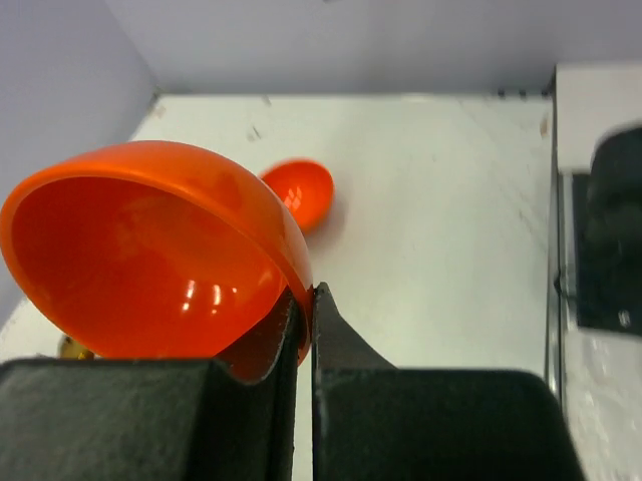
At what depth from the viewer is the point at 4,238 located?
13.2cm

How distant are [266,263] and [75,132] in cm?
67.3

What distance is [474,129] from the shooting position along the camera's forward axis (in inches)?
20.10

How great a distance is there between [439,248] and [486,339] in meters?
0.111

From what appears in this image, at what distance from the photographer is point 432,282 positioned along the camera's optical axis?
42.8 cm

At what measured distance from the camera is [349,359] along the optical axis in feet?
0.246

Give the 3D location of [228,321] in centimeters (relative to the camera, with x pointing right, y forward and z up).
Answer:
(-4.6, 17.9, -3.6)

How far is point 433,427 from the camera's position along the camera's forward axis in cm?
3.2

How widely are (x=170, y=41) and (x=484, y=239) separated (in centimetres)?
66.2

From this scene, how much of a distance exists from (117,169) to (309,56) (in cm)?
64.9

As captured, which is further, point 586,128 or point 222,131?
point 222,131

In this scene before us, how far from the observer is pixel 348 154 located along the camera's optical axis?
21.50 inches

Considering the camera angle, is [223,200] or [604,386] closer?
[223,200]

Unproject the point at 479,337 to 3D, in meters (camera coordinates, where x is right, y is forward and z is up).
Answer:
(0.152, 0.389, -0.094)

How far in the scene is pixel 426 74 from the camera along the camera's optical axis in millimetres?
653

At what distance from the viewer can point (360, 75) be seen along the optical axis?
68.4 centimetres

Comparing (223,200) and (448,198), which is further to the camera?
(448,198)

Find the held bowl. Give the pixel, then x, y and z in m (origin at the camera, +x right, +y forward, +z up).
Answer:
(150, 261), at (-0.080, 0.175, -0.008)
